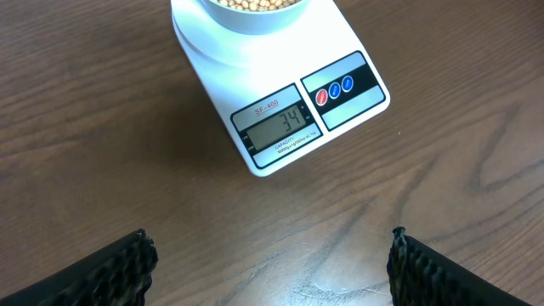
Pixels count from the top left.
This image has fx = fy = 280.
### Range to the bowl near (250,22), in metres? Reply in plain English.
The z-distance from the camera to the bowl near (250,22) is 0.207 metres.

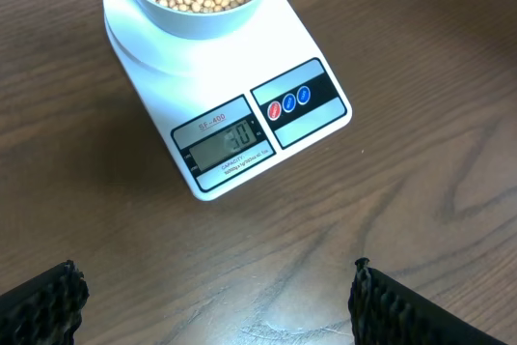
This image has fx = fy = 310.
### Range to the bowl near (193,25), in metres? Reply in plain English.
The z-distance from the camera to the bowl near (193,25) is 0.207 metres.

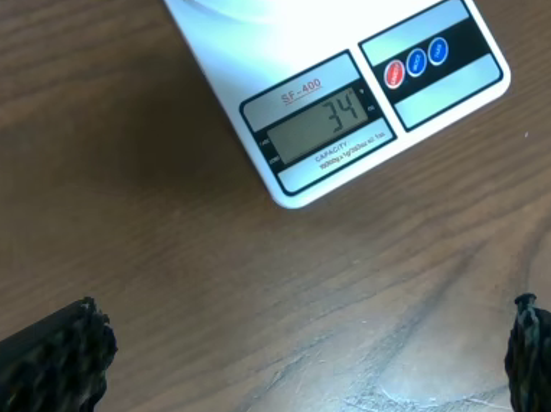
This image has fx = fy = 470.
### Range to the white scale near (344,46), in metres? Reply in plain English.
The z-distance from the camera to the white scale near (344,46) is 0.252 metres.

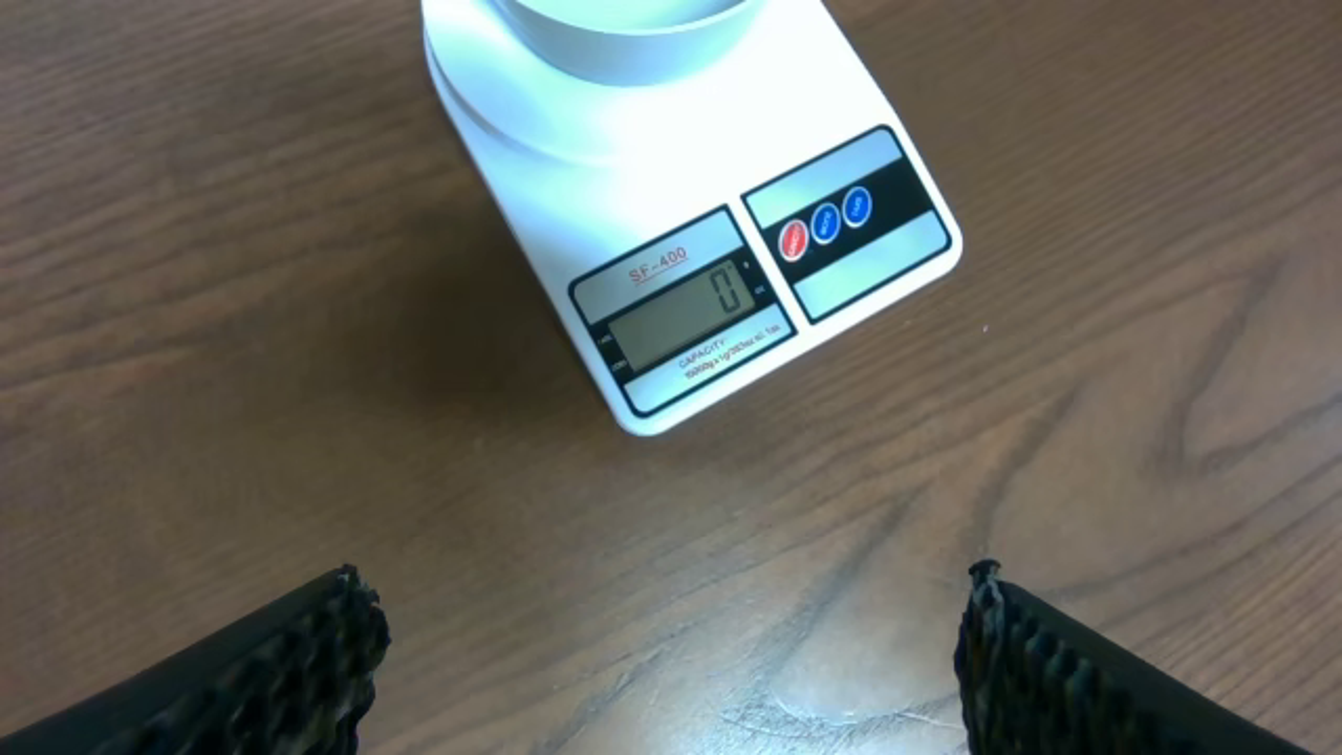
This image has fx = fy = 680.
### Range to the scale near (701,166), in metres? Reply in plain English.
The z-distance from the camera to the scale near (701,166) is 0.253 metres.

